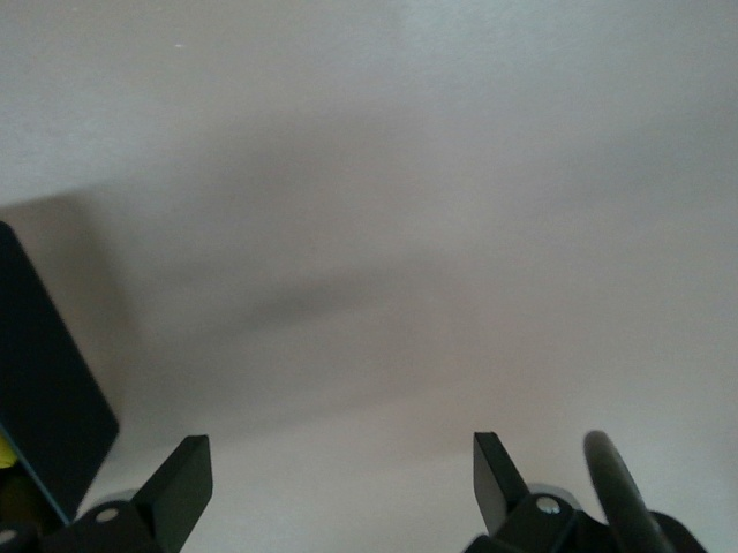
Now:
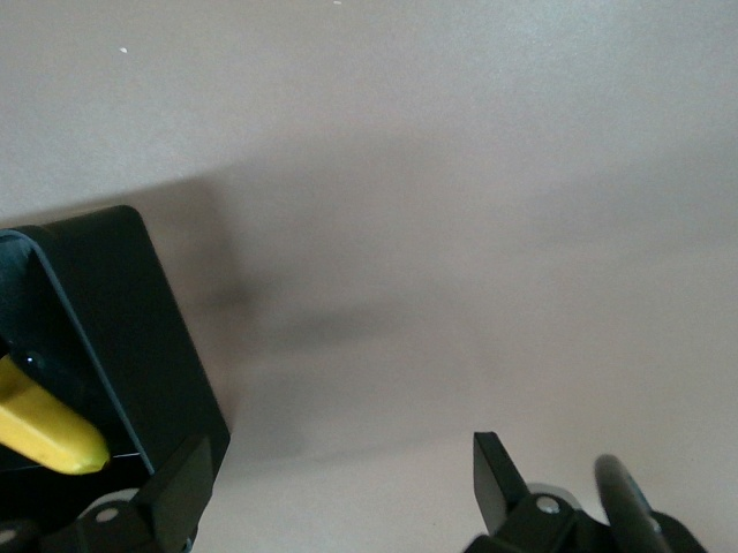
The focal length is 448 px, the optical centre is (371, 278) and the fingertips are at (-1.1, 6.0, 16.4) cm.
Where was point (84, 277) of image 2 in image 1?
out of view
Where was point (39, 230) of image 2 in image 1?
out of view
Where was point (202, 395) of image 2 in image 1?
[90, 398]
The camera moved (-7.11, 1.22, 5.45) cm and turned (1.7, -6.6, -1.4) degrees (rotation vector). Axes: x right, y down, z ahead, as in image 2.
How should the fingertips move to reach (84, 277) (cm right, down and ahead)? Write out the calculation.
Match in image 1: out of view, so can't triangulate
Depth by eye ≈ 25.7 cm
Right of the camera ≈ -16.7 cm
Down from the camera ≈ -0.1 cm
From the fingertips = (right, down, depth) - fingertips = (-16.7, -0.1, 25.7) - (-1.1, 6.0, 16.4) = (-15.6, -6.1, 9.3) cm
Between the fingers? no
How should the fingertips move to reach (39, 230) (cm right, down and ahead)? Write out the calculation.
Match in image 1: out of view, so can't triangulate
Depth by eye ≈ 23.9 cm
Right of the camera ≈ -18.0 cm
Down from the camera ≈ -2.6 cm
From the fingertips = (right, down, depth) - fingertips = (-18.0, -2.6, 23.9) - (-1.1, 6.0, 16.4) = (-16.9, -8.6, 7.5) cm
Between the fingers? no
